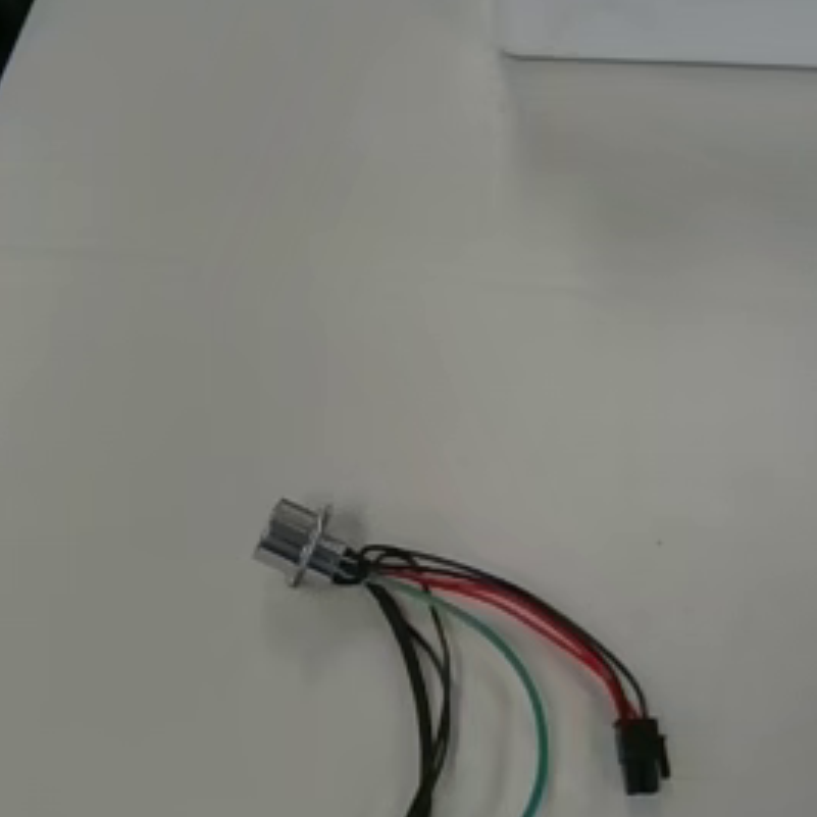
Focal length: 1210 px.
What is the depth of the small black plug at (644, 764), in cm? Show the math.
True size ≈ 2.7 cm
Opposite edges: (638, 716), (649, 795)
Size in the image = √((649 - 638)² + (795 - 716)²) = 80 px
Depth = focal length · true size / size in the image = 1210 · 2.7 / 80 = 40.8 cm
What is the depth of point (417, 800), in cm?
42.3
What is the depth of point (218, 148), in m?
0.591
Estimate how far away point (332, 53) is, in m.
0.613
